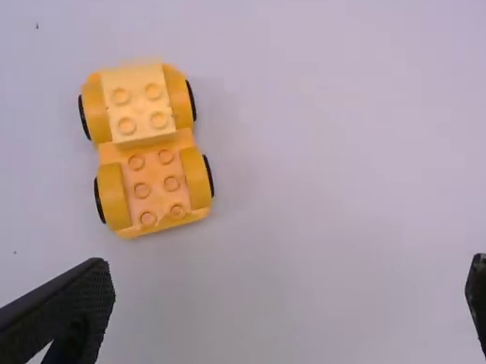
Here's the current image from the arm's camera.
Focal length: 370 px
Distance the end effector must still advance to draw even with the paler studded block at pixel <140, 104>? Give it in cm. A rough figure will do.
11 cm more.

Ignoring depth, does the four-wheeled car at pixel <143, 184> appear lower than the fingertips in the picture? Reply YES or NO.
NO.

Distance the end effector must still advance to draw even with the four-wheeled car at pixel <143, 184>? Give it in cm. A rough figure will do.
10 cm more.

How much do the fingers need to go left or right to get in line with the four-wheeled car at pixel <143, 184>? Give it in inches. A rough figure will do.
Close to 3 in to the left.

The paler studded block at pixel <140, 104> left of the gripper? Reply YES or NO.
YES

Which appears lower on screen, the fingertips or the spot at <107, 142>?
The fingertips are lower in the shot.

